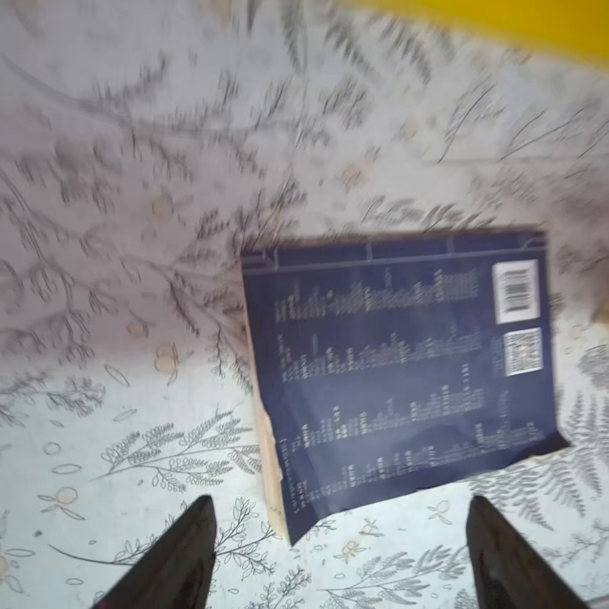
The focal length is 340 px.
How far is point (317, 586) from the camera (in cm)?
20.1
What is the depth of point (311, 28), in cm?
17.0
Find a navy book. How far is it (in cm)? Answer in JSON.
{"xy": [402, 349], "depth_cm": 18.7}
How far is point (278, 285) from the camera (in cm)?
16.7
